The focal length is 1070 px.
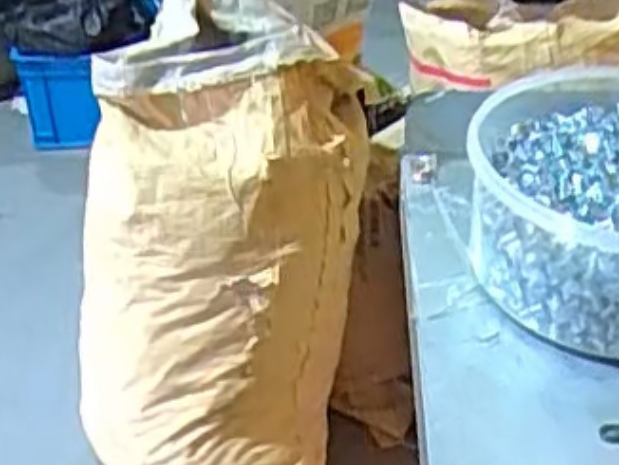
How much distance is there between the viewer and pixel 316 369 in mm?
1317

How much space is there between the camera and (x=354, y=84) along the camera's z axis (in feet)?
4.475

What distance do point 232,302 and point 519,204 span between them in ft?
2.603

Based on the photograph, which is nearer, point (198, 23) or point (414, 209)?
point (414, 209)

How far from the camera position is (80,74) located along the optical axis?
207.7cm

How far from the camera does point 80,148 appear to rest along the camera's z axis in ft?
6.922

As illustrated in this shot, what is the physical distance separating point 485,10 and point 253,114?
1.641 ft

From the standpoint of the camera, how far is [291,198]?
3.977 feet

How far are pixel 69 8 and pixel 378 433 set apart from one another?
3.410 feet

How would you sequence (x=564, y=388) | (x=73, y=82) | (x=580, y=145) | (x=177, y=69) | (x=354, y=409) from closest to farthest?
1. (x=564, y=388)
2. (x=580, y=145)
3. (x=177, y=69)
4. (x=354, y=409)
5. (x=73, y=82)

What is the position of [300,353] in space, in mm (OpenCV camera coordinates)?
(-10, 146, 1295)

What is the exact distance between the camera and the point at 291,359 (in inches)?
50.99

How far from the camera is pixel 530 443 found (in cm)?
41.2

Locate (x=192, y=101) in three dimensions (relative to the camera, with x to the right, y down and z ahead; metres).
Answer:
(-0.130, -0.147, 1.205)

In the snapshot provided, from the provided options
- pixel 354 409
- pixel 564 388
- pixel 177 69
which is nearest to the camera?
pixel 564 388

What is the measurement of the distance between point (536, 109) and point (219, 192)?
2.288 feet

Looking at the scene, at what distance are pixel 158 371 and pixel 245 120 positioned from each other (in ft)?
1.015

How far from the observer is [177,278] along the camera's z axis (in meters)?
1.207

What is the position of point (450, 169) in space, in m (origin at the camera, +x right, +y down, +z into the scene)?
(0.076, -0.034, 0.572)

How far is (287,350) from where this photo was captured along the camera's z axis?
4.222 ft

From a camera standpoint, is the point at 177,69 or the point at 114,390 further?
the point at 114,390

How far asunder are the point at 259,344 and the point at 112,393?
0.633ft

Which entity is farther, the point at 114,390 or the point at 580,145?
the point at 114,390
